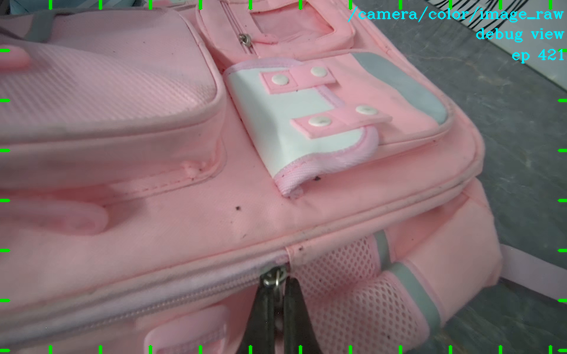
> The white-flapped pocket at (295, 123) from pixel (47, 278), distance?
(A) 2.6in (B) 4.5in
(B) 4.5in
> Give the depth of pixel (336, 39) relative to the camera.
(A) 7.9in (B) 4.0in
(A) 7.9in
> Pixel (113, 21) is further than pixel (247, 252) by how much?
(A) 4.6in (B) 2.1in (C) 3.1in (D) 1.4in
(B) 2.1in
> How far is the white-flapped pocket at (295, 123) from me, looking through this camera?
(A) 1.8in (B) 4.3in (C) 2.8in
(B) 4.3in
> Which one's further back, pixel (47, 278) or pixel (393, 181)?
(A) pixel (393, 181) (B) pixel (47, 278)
(A) pixel (393, 181)
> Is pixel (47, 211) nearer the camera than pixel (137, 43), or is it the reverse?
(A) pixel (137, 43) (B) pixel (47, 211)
(B) pixel (47, 211)
